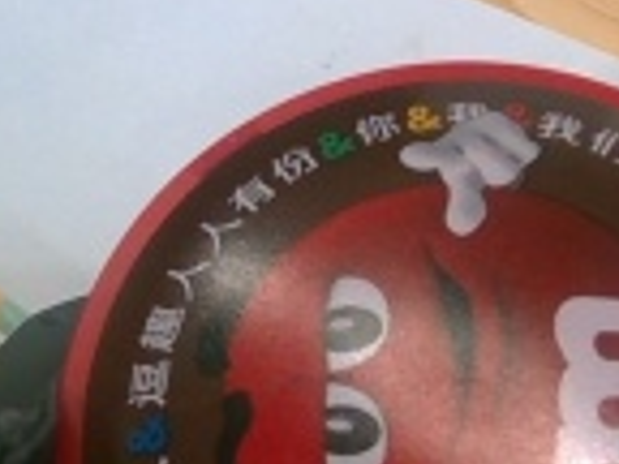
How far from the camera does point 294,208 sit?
8.1cm

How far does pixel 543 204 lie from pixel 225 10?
0.284 m

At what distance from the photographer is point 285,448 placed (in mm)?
72

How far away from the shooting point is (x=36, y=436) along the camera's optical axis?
7.2 centimetres

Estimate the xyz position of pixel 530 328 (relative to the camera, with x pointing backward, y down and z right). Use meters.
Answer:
(-0.074, 0.008, 0.018)

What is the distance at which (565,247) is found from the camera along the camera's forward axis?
77 mm

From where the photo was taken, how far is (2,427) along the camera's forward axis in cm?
7.3

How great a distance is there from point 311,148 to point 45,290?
0.217m

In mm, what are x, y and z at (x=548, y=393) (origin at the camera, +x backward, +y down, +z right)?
(-72, 13, 19)

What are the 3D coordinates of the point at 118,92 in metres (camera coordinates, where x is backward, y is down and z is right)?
(-0.330, -0.047, -0.065)

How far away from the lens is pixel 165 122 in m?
0.318

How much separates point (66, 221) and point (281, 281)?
23.2 cm

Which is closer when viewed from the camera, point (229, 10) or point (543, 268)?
point (543, 268)

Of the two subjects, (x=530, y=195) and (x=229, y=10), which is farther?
(x=229, y=10)

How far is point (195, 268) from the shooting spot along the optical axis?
0.261 feet

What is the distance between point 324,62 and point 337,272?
254 mm

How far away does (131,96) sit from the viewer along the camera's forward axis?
328 mm

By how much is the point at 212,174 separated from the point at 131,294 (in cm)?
1.3

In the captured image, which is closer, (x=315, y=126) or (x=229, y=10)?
(x=315, y=126)

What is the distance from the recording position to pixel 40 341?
8.8 centimetres
